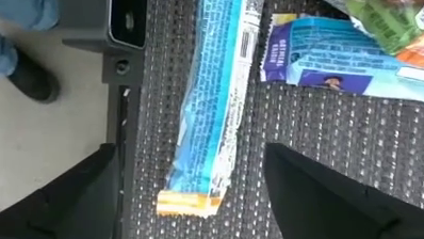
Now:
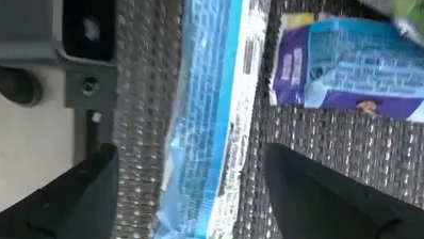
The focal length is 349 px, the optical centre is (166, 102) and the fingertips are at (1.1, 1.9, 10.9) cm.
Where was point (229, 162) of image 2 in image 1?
[229, 121]
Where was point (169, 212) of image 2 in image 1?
[183, 160]
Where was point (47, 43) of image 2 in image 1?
[101, 29]
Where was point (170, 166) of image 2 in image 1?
[184, 126]
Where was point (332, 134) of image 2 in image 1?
[309, 107]
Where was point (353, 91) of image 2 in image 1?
[321, 70]
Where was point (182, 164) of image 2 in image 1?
[193, 123]
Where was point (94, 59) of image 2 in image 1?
[131, 44]
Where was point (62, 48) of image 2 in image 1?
[111, 34]
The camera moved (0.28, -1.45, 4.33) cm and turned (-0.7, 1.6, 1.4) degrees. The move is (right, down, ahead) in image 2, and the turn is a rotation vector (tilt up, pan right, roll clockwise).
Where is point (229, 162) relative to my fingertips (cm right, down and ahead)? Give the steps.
In image 1: (229, 121)
Lens distortion: small
With the camera's turn undone = (229, 121) rotated by (0.7, -1.6, -1.4) degrees = (219, 115)
Disparity in y = 115 - 162 = -47 px
Pixels from centre = 115 - 102 = 13 px
Depth = (focal length * move down - pixels from centre * move ahead) / disparity = (349 * (-1.45) - 13 * 4.33) / (-47) = (-506.05 - 56.29) / (-47) = -562.34 / (-47) = 12.0 cm
Right of the camera = (x - centre x) * depth / focal length = (229 - 166) * 12.0 / 349 = 2.2 cm
Down from the camera = (y - centre y) * depth / focal length = (162 - 102) * 12.0 / 349 = 2.1 cm
From the fingertips = (right, down, depth) - fingertips = (2.2, 2.1, 12.0) - (1.1, 1.9, 10.9) = (1.1, 0.2, 1.1) cm
Would the fingertips close on that exact spot? maybe
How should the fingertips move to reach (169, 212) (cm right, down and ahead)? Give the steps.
In image 1: (183, 160)
Lens distortion: small
With the camera's turn undone = (183, 160) rotated by (0.7, -1.6, -1.4) degrees = (175, 155)
Disparity in y = 155 - 212 = -57 px
Pixels from centre = 155 - 102 = 53 px
Depth = (focal length * move down - pixels from centre * move ahead) / disparity = (349 * (-1.45) - 53 * 4.33) / (-57) = (-506.05 - 229.49) / (-57) = -735.54 / (-57) = 12.9 cm
Right of the camera = (x - centre x) * depth / focal length = (169 - 166) * 12.9 / 349 = 0.1 cm
Down from the camera = (y - centre y) * depth / focal length = (212 - 102) * 12.9 / 349 = 4.1 cm
From the fingertips = (right, down, depth) - fingertips = (0.1, 4.1, 12.9) - (1.1, 1.9, 10.9) = (-1.0, 2.2, 2.0) cm
Would the fingertips close on that exact spot? no
